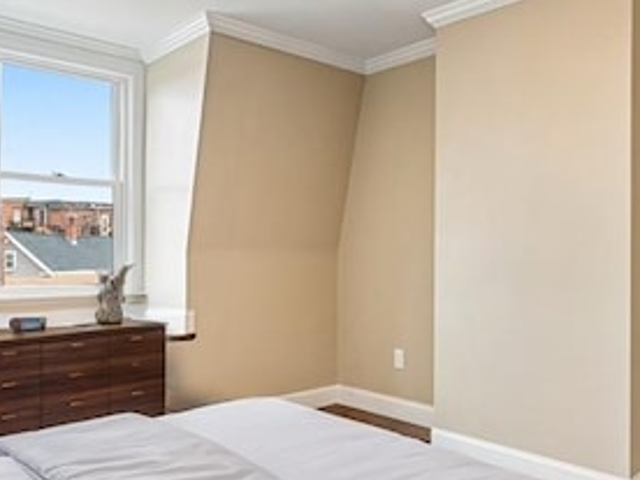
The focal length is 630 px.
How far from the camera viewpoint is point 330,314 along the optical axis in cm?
503

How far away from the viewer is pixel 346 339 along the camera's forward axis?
196 inches

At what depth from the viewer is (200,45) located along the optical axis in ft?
13.7

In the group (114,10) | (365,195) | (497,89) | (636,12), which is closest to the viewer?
(636,12)

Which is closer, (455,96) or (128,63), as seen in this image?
(455,96)

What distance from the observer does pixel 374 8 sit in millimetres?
3741

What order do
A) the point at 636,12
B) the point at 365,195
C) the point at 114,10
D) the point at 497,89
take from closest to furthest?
the point at 636,12 → the point at 497,89 → the point at 114,10 → the point at 365,195

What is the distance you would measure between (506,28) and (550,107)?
54 cm

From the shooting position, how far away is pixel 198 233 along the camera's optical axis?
170 inches

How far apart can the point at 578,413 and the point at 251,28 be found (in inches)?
118

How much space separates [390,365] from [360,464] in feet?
9.06

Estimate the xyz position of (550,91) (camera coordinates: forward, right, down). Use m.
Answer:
(3.10, 1.18, -0.75)

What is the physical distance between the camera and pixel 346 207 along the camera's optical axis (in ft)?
16.4

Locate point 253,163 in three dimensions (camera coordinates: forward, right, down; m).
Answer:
(4.43, -0.40, -0.50)

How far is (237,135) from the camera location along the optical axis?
14.2ft

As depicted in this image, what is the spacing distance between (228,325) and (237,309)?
13 centimetres

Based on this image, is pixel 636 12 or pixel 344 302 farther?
pixel 344 302

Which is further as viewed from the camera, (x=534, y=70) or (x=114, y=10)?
(x=114, y=10)

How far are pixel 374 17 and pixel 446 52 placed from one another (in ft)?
1.68

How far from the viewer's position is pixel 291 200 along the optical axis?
4683mm

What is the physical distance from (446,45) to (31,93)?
103 inches

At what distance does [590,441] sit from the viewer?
9.36ft

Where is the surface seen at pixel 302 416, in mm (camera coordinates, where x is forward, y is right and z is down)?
(2360, -50, 657)
